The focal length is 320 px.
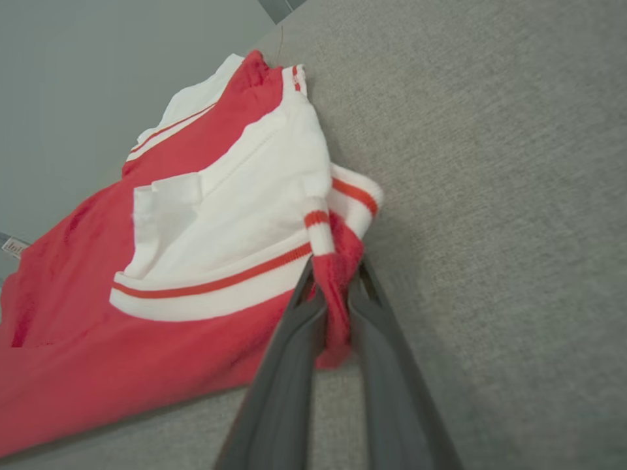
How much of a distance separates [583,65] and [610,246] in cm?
7.1

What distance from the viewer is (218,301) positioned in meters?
0.141

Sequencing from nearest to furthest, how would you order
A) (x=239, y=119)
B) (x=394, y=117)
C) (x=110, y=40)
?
(x=394, y=117), (x=239, y=119), (x=110, y=40)

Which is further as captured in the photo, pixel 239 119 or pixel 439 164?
pixel 239 119

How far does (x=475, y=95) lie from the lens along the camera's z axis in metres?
0.130

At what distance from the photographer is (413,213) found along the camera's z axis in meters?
0.123

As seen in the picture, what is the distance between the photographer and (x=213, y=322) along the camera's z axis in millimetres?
139

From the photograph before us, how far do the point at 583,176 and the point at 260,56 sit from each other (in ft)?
0.702

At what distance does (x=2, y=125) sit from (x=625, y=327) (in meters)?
0.988

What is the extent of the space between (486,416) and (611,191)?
7.6 cm

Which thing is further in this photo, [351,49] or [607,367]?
[351,49]

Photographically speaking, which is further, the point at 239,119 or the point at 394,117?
the point at 239,119

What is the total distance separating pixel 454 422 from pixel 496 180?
0.080m

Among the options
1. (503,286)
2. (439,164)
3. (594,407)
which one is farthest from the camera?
(439,164)

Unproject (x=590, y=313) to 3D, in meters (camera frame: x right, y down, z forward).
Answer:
(0.076, 0.022, 0.083)

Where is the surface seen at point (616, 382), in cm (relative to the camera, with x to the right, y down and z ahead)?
(7.7, 3.7, 7.5)

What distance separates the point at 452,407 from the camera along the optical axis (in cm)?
9.3

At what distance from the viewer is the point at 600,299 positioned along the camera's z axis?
8.3 cm

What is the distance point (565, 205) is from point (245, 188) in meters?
0.134

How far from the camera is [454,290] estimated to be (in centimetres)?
10.4

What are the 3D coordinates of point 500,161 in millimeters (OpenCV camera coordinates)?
(67, -26, 113)

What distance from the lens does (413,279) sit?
4.45 inches

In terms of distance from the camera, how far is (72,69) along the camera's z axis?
0.614 metres
